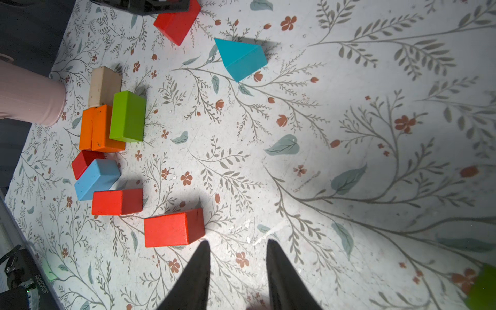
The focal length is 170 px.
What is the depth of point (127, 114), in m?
0.232
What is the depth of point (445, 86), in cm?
13.2
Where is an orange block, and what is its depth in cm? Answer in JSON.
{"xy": [88, 113], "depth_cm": 26.2}
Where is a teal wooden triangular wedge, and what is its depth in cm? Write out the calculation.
Position in the image: (243, 57)
Edges: (222, 61), (261, 47)
Span in the image = √((261 - 222)² + (61 - 47)²) = 41 px
Real span ≈ 4.0 cm
Depth = focal length × real span / span in the image = 170 × 4.0 / 41 = 16.6 cm
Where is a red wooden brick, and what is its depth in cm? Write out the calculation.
Position in the image: (178, 228)
Edges: (144, 235), (203, 224)
Span in the image = √((203 - 144)² + (235 - 224)²) = 60 px
Real span ≈ 6.4 cm
Depth = focal length × real span / span in the image = 170 × 6.4 / 60 = 18.1 cm
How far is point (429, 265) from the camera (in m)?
0.123
